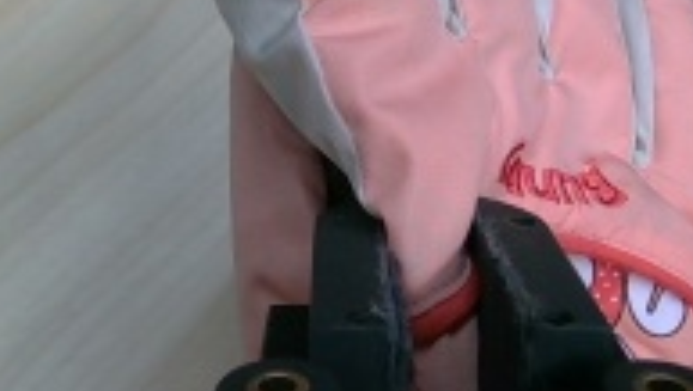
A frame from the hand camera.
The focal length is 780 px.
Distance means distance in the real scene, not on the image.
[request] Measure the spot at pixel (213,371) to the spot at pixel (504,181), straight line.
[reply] 12.3 centimeters
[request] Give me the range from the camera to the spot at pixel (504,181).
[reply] 12.1 centimeters
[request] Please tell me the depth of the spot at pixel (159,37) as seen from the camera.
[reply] 25.4 centimeters
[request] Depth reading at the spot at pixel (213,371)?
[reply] 21.4 centimeters
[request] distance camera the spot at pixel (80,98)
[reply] 24.1 centimeters
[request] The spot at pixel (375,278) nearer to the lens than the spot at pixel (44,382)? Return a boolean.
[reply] true
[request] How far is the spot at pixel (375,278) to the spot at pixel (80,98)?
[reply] 18.1 centimeters
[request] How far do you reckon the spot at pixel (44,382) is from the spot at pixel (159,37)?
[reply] 11.3 centimeters
